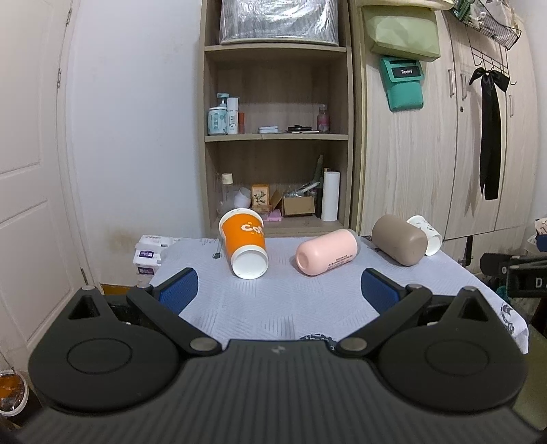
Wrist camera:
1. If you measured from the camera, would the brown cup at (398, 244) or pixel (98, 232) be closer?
brown cup at (398, 244)
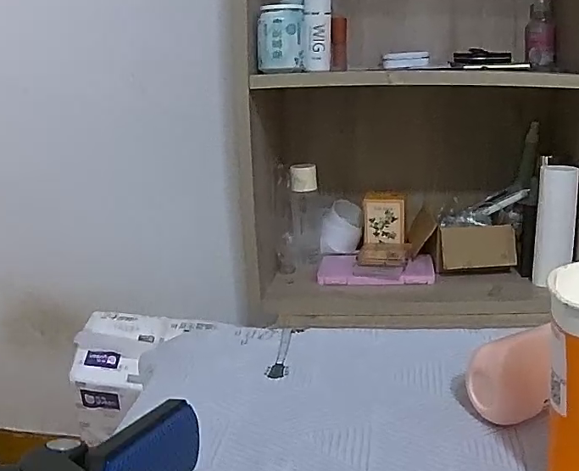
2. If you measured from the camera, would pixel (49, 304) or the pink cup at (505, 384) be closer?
pink cup at (505, 384)
